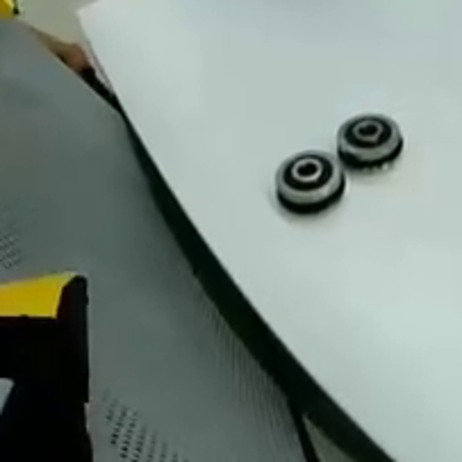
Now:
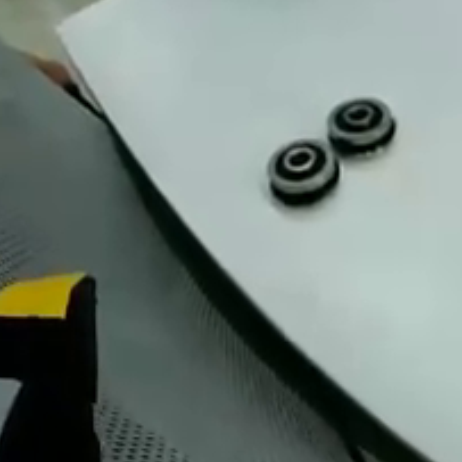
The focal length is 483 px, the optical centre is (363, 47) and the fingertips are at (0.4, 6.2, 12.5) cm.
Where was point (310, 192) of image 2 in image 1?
[316, 202]
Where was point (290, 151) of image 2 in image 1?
[298, 161]
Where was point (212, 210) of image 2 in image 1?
[219, 212]
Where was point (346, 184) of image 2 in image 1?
[352, 197]
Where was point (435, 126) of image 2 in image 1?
[445, 143]
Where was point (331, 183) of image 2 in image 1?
[336, 194]
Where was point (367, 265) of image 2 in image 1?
[365, 277]
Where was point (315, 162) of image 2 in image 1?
[322, 174]
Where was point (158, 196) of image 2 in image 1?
[167, 192]
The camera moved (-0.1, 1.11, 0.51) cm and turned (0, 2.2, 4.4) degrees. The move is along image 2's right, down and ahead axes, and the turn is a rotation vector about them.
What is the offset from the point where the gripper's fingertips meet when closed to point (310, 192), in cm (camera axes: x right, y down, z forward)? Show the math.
Same point in image 1: (316, 202)
Lens distortion: too large to triangulate
Depth ≈ 26.6 cm
Right of the camera ≈ -3.0 cm
Down from the camera ≈ 8.3 cm
Offset = (right, down, depth) − fingertips = (-3.0, 8.3, 26.6) − (0.4, 6.2, 12.5) = (-3.4, 2.1, 14.1) cm
Between the fingers? no
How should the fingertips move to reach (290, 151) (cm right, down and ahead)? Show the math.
Same point in image 1: (298, 161)
Lens distortion: small
Without the rotation = (298, 161) rotated by (0, -2.2, -4.4) degrees = (288, 167)
Parallax in y = 167 − 151 = 16 px
Pixels from centre = 167 − 47 = 120 px
Depth = (focal length × move down − pixels from centre × move ahead) / parallax = (483 × 1.11 − 120 × 0.51) / 16 = (536.13 − 61.2) / 16 = 474.93 / 16 = 29.7 cm
Right of the camera ≈ -4.6 cm
Down from the camera ≈ 6.5 cm
Offset = (right, down, depth) − fingertips = (-4.6, 6.5, 29.7) − (0.4, 6.2, 12.5) = (-5.0, 0.3, 17.2) cm
Between the fingers? no
